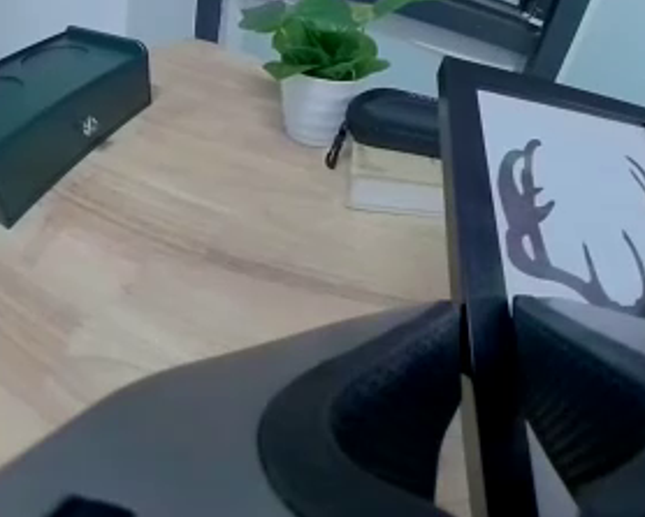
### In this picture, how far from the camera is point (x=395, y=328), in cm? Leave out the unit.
9.3

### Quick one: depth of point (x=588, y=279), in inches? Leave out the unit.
4.2

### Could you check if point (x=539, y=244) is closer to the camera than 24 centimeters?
Yes.

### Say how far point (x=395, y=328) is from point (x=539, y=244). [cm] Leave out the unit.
6.4

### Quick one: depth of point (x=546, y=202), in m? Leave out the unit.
0.113

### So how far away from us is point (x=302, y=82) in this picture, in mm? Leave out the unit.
357

